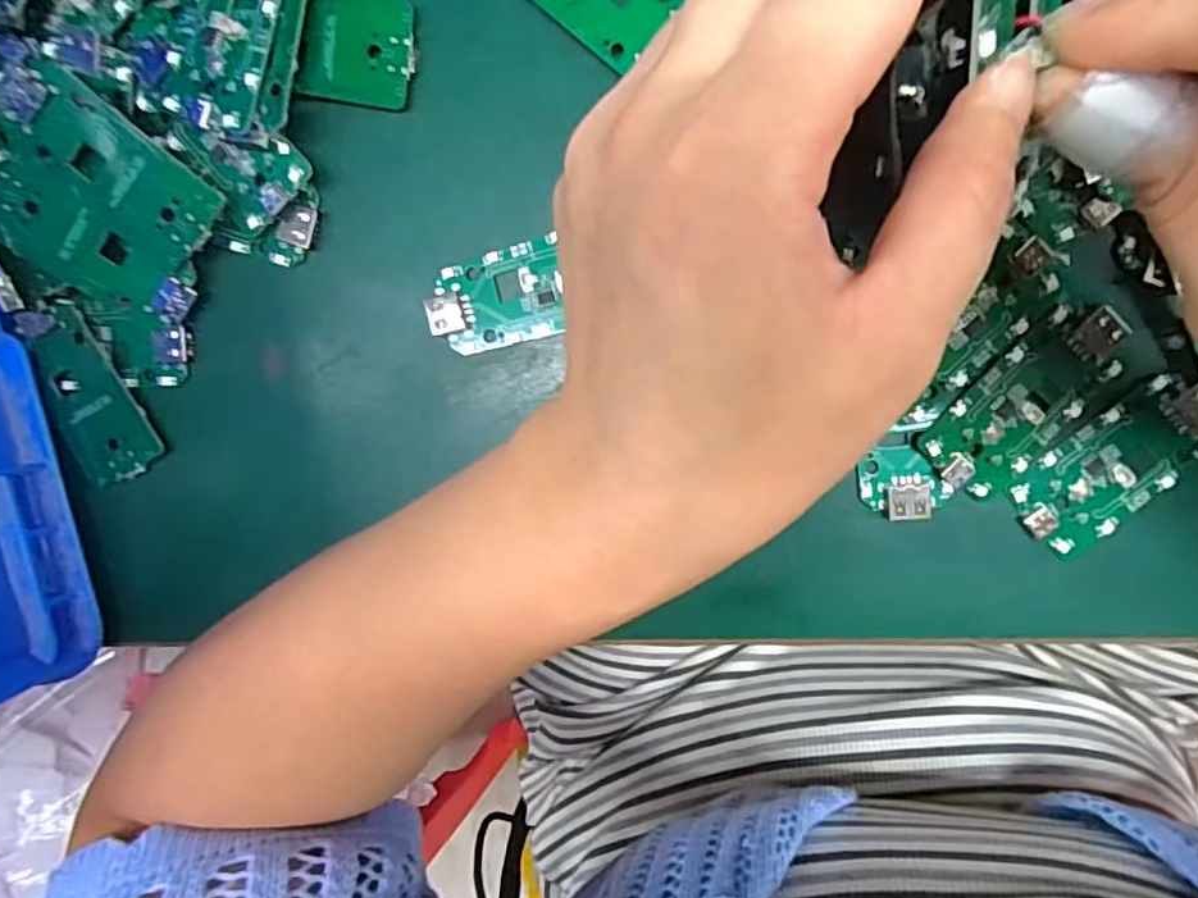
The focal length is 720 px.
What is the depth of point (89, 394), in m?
0.24
